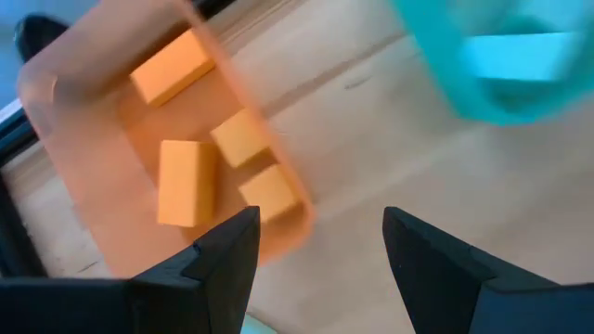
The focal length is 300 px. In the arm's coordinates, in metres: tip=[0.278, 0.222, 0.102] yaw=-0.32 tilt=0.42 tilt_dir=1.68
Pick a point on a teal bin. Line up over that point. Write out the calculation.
Teal bin: pixel (475, 102)
Going straight down, the gripper lands at: (342, 200)
Offset right in the image ≈ 0.074 m
Offset up in the image ≈ 0.056 m
Image right, in the arm's axes = (cos(yaw), sin(yaw)) = (cos(-0.32), sin(-0.32)) = (0.949, -0.315)
Image up, in the arm's axes = (-sin(yaw), cos(yaw)) = (0.315, 0.949)
Move = offset right × image right + offset up × image up = 0.074 × (0.949, -0.315) + 0.056 × (0.315, 0.949) = (0.088, 0.030) m
Target = tip + move = (0.278, 0.222) + (0.088, 0.030) = (0.366, 0.252) m
Length of the move = √(0.088² + 0.030²) = 0.093 m
Lined up before moving (within 0.02 m)? 0.093 ≥ 0.02, so no
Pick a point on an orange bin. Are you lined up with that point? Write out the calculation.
Orange bin: pixel (102, 131)
Going straight down, the gripper lands at: (342, 200)
Offset right in the image ≈ -0.191 m
Offset up in the image ≈ 0.056 m
Image right, in the arm's axes = (cos(yaw), sin(yaw)) = (cos(-0.32), sin(-0.32)) = (0.949, -0.315)
Image up, in the arm's axes = (-sin(yaw), cos(yaw)) = (0.315, 0.949)
Move = offset right × image right + offset up × image up = -0.191 × (0.949, -0.315) + 0.056 × (0.315, 0.949) = (-0.164, 0.113) m
Target = tip + move = (0.278, 0.222) + (-0.164, 0.113) = (0.114, 0.335) m
Length of the move = √((-0.164)² + 0.113²) = 0.199 m
Lined up (within 0.02 m)? 0.199 ≥ 0.02, so no
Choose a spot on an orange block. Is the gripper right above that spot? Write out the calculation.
Orange block: pixel (180, 63)
Going straight down, the gripper lands at: (342, 200)
Offset right in the image ≈ -0.117 m
Offset up in the image ≈ 0.103 m
Image right, in the arm's axes = (cos(yaw), sin(yaw)) = (cos(-0.32), sin(-0.32)) = (0.949, -0.315)
Image up, in the arm's axes = (-sin(yaw), cos(yaw)) = (0.315, 0.949)
Move = offset right × image right + offset up × image up = -0.117 × (0.949, -0.315) + 0.103 × (0.315, 0.949) = (-0.079, 0.135) m
Target = tip + move = (0.278, 0.222) + (-0.079, 0.135) = (0.199, 0.357) m
Length of the move = √((-0.079)² + 0.135²) = 0.156 m
Lined up (within 0.02 m)? 0.156 ≥ 0.02, so no
